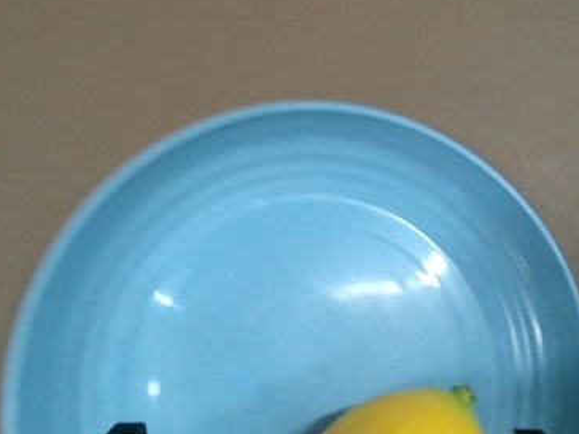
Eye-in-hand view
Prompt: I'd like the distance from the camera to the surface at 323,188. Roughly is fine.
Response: 233 mm

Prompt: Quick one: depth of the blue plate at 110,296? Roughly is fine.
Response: 216 mm

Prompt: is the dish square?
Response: No, the dish is round.

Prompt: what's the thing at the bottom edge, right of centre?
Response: a yellow lemon-like fruit with a green stem end

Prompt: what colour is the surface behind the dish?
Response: It's brown.

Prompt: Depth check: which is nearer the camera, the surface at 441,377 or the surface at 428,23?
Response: The surface at 441,377

